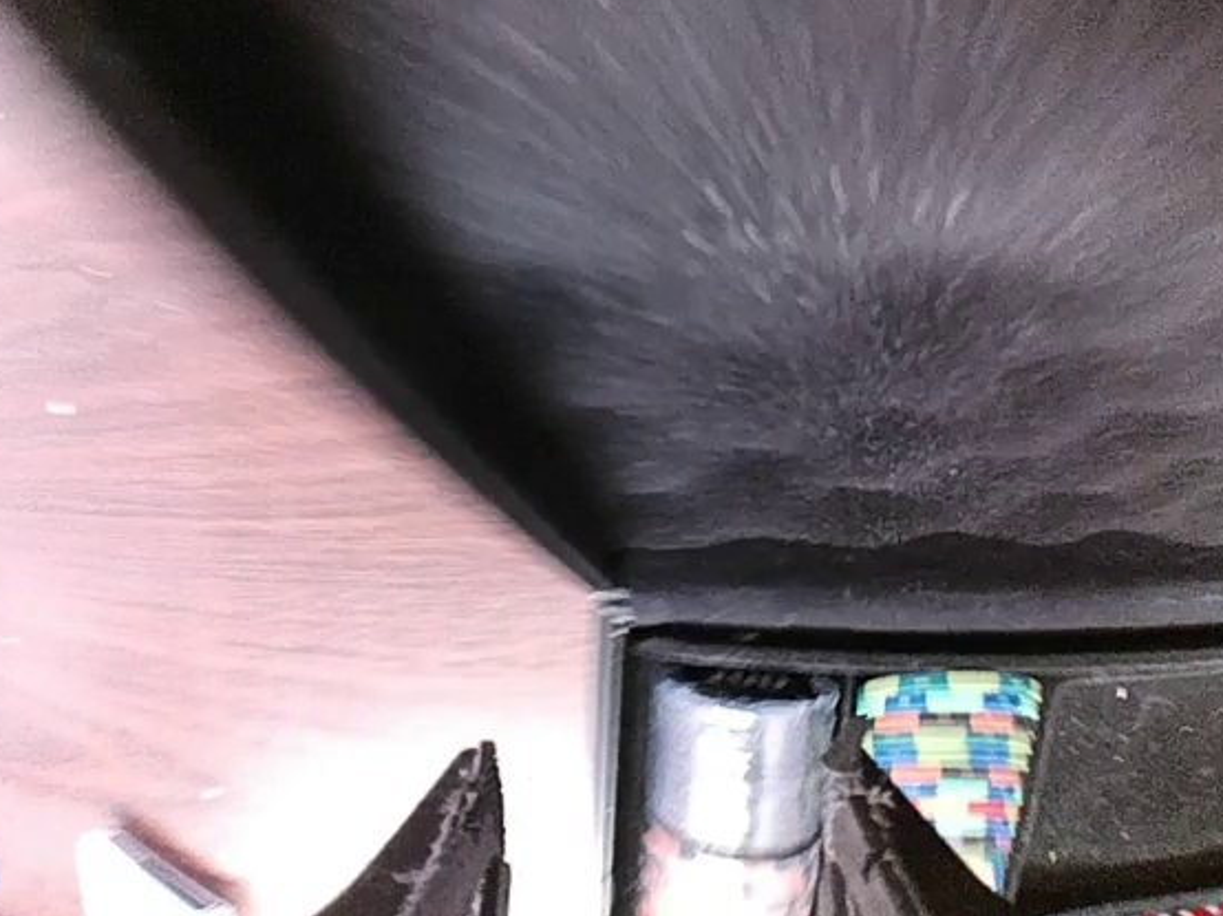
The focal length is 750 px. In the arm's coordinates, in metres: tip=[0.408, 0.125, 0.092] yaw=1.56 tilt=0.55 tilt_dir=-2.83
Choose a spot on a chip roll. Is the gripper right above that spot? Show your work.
Chip roll: at (745, 775)
Spot straight below the gripper: (702, 695)
Offset right in the image ≈ 0.009 m
Offset up in the image ≈ -0.017 m
Image right, in the arm's axes = (cos(yaw), sin(yaw)) = (cos(1.56), sin(1.56)) = (0.011, 1.000)
Image up, in the arm's axes = (-sin(yaw), cos(yaw)) = (-1.000, 0.011)
Move = offset right × image right + offset up × image up = 0.009 × (0.011, 1.000) + (-0.017) × (-1.000, 0.011) = (0.017, 0.009) m
Target = tip + move = (0.408, 0.125) + (0.017, 0.009) = (0.425, 0.134) m
Length of the move = √(0.017² + 0.009²) = 0.019 m
Lined up (within 0.02 m)? 0.019 < 0.02, so yes
